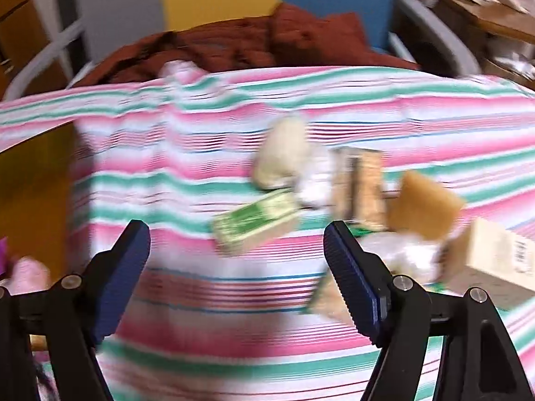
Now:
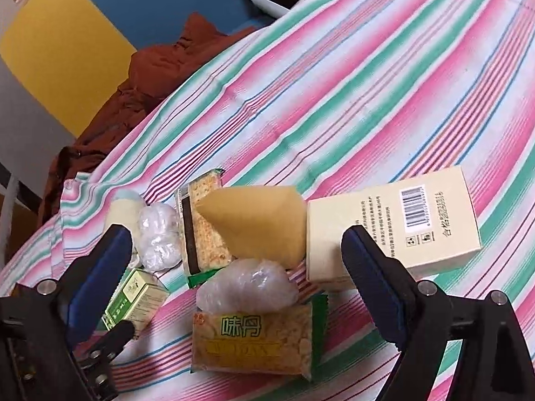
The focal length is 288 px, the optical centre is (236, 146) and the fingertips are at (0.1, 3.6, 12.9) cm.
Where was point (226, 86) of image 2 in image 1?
[399, 96]
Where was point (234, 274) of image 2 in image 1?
[413, 238]
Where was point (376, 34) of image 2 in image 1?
[507, 142]
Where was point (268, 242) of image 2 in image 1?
[437, 229]
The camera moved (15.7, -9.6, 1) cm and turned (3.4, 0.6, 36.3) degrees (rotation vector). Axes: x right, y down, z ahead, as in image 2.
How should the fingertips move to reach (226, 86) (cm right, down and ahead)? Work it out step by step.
Same point in image 1: (399, 96)
Lens distortion: too large to triangulate
Estimated depth ≈ 35.1 cm
Right of the camera = (x − centre x) × depth / focal length = (226 − 236) × 35.1 / 288 = -1.2 cm
Down from the camera = (y − centre y) × depth / focal length = (86 − 146) × 35.1 / 288 = -7.3 cm
From the fingertips = (right, down, depth) − fingertips = (-1.2, -7.3, 35.1) − (0.1, 3.6, 12.9) = (-1.3, -10.9, 22.2) cm
If I closed now, would that point be between the fingertips? no
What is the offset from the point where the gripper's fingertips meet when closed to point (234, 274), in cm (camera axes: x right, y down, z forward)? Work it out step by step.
Same point in image 1: (413, 238)
Lens distortion: too large to triangulate
Estimated depth ≈ 17.6 cm
Right of the camera ≈ -0.1 cm
Down from the camera ≈ 8.4 cm
From the fingertips = (right, down, depth) − fingertips = (-0.1, 8.4, 17.6) − (0.1, 3.6, 12.9) = (-0.2, 4.8, 4.7) cm
If I closed now, would that point be between the fingertips? no
